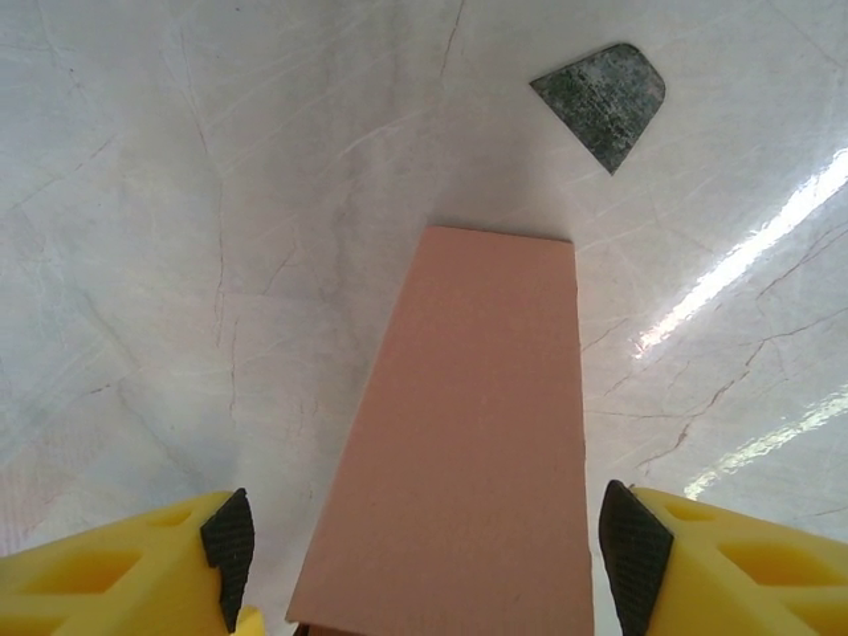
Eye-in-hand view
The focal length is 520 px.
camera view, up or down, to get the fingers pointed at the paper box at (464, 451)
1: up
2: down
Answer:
1: up
